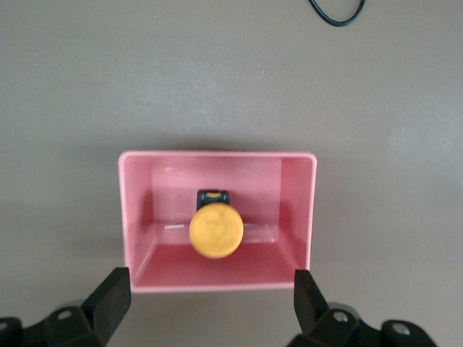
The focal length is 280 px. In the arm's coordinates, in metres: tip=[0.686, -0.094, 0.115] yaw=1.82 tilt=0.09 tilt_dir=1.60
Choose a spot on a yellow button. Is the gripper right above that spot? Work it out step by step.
Yellow button: pixel (215, 225)
Where the gripper would land: (213, 249)
Offset right in the picture ≈ 0.003 m
Offset up in the picture ≈ 0.017 m
Picture right, in the arm's axes = (cos(yaw), sin(yaw)) = (cos(1.82), sin(1.82)) = (-0.247, 0.969)
Picture up, in the arm's axes = (-sin(yaw), cos(yaw)) = (-0.969, -0.247)
Move = offset right × picture right + offset up × picture up = 0.003 × (-0.247, 0.969) + 0.017 × (-0.969, -0.247) = (-0.017, -0.001) m
Goal = tip + move = (0.686, -0.094) + (-0.017, -0.001) = (0.669, -0.095) m
Length of the move = √((-0.017)² + (-0.001)²) = 0.017 m
Lined up (within 0.02 m)? 0.017 < 0.02, so yes
